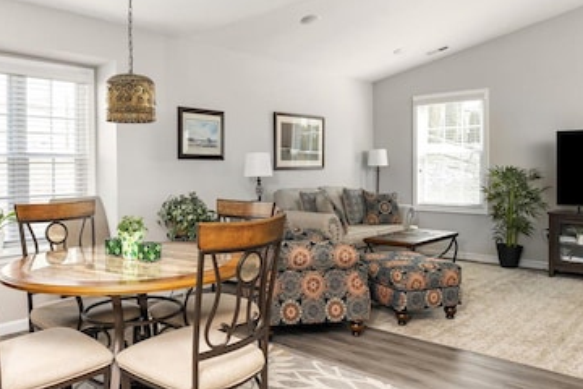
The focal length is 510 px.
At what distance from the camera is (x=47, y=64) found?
4.17 metres

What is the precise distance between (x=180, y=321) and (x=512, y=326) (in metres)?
2.69

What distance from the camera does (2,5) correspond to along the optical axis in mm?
3595

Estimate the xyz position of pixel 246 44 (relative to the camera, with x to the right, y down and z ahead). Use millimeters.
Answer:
(-499, -1648, 5536)

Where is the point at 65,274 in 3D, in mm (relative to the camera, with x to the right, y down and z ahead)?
(-1016, 357, 2242)

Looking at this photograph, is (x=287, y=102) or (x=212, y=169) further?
(x=287, y=102)

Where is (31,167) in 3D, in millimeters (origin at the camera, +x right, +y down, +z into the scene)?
(-2202, -228, 4169)

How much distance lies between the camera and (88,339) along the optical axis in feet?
7.45

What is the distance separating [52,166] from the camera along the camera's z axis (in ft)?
14.1

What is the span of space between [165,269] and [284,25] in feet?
11.7

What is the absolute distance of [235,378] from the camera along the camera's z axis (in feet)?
6.89

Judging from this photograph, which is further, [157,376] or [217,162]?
[217,162]

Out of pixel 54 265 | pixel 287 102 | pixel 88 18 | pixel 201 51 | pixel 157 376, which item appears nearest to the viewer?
pixel 157 376

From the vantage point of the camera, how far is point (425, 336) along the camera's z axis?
3961 millimetres

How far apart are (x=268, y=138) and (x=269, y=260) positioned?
12.6 feet

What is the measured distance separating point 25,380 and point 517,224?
19.4 ft

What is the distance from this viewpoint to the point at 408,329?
162 inches

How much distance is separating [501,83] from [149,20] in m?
4.68

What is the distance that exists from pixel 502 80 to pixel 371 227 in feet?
8.52

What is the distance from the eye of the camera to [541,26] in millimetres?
6550

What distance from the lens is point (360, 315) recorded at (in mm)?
3907

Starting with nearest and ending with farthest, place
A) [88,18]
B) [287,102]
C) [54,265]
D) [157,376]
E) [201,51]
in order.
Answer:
[157,376], [54,265], [88,18], [201,51], [287,102]

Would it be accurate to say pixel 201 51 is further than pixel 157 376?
Yes
